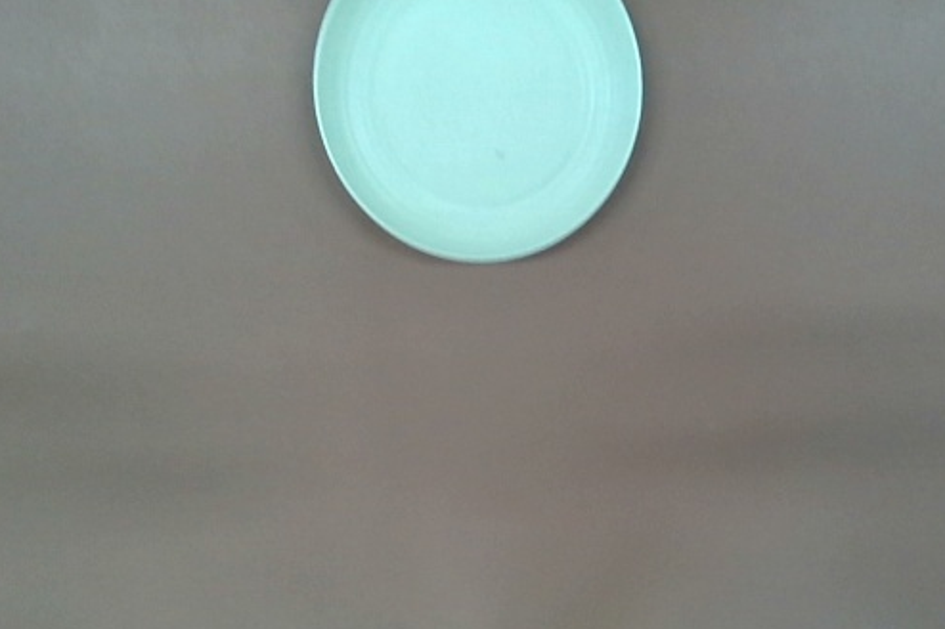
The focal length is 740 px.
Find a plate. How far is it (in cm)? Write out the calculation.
Pixel: (479, 65)
Edges: (314, 99), (641, 99)
Apparent span = 641 − 314 = 327 px
True span ≈ 22.9 cm
Distance = focal length × true span / apparent span = 740 × 22.9 / 327 = 51.8 cm
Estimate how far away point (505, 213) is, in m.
0.55
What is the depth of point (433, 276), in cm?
56.9
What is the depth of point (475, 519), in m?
0.64
